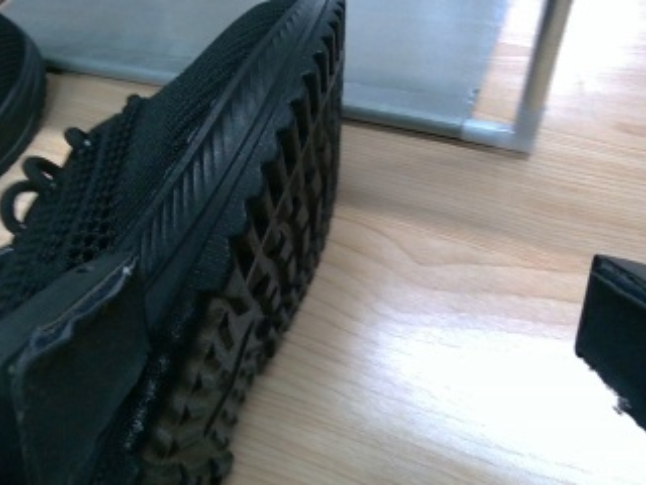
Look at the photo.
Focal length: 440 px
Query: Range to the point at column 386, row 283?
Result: 19.5 cm from the camera.
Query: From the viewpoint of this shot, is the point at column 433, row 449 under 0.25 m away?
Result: yes
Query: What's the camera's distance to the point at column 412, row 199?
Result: Close to 21.7 cm.
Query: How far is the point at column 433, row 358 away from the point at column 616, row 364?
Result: They're about 10.0 cm apart.
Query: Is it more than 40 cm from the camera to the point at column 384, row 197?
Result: no
